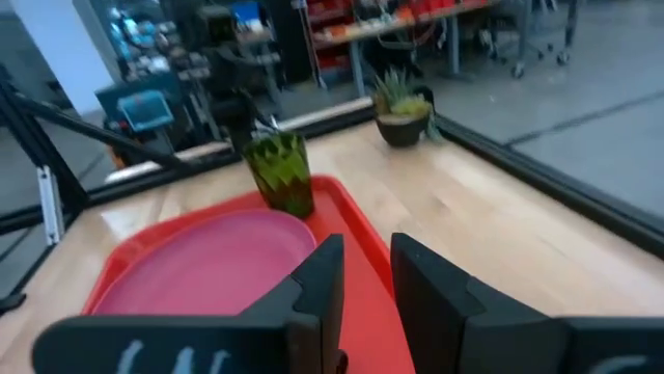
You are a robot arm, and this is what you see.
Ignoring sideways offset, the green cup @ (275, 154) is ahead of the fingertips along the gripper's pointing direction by 0.367m.
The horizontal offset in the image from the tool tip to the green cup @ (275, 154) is 0.093m left.
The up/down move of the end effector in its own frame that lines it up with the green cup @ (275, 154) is 0.066m down.
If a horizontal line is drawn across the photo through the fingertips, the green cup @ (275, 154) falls above it.
